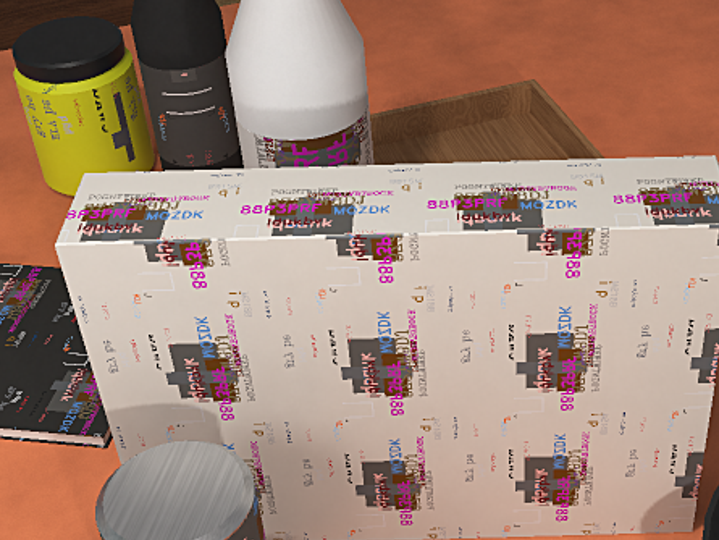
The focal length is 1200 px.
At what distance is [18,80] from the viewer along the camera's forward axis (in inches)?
34.02

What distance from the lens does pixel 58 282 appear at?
0.81 metres

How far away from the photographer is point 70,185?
0.90 meters

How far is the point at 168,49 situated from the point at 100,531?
394 millimetres

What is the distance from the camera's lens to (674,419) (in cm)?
56.4

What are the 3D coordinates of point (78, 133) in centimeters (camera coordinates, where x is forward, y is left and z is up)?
(86.6, 19.6, 9.5)

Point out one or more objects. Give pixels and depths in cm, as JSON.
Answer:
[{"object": "box", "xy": [417, 337], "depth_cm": 54.0}, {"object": "jar", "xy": [81, 101], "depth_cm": 85.2}]

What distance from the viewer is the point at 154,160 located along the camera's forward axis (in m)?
0.93

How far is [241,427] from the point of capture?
58.1cm

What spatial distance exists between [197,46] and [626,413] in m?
0.40

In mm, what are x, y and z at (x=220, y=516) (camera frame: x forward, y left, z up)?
(493, 56, -101)

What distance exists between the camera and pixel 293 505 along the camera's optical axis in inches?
24.18

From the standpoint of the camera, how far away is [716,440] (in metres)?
0.67
